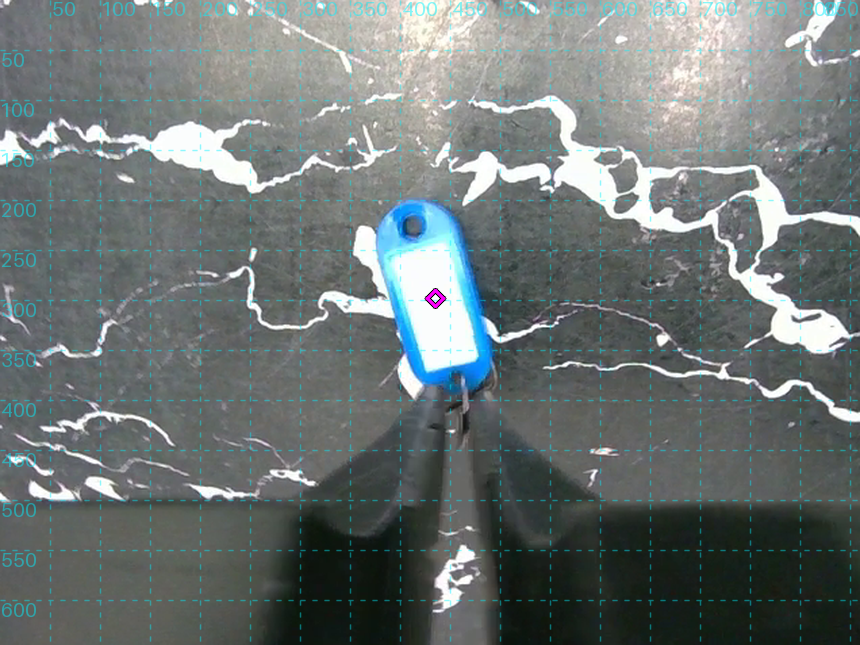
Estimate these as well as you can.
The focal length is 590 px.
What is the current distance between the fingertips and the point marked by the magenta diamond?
approximately 3 centimeters
